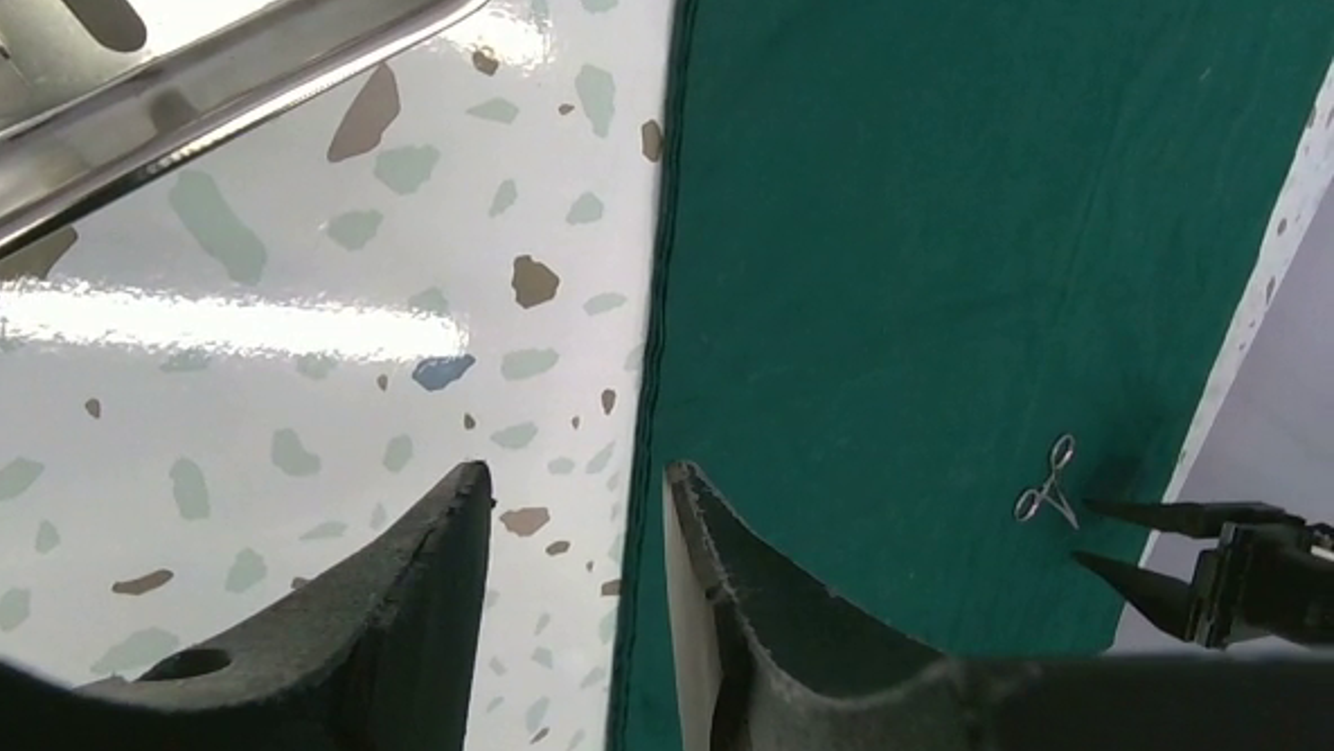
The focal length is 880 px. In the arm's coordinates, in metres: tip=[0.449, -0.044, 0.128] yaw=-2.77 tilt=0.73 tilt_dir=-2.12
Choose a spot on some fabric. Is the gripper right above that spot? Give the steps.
Fabric: pixel (990, 93)
Going straight down, the gripper lands at: (344, 271)
Gap right in the picture: about 0.281 m
Gap up in the picture: about 0.021 m
Picture right, in the arm's axes = (cos(yaw), sin(yaw)) = (cos(-2.77), sin(-2.77)) = (-0.932, -0.363)
Picture up, in the arm's axes = (-sin(yaw), cos(yaw)) = (0.363, -0.932)
Move = gap right * picture right + gap up * picture up = 0.281 * (-0.932, -0.363) + 0.021 * (0.363, -0.932) = (-0.254, -0.122) m
Target = tip + move = (0.449, -0.044) + (-0.254, -0.122) = (0.195, -0.166) m
Length of the move = sqrt((-0.254)^2 + (-0.122)^2) = 0.282 m
Lined up (within 0.02 m)? 0.282 >= 0.02, so no
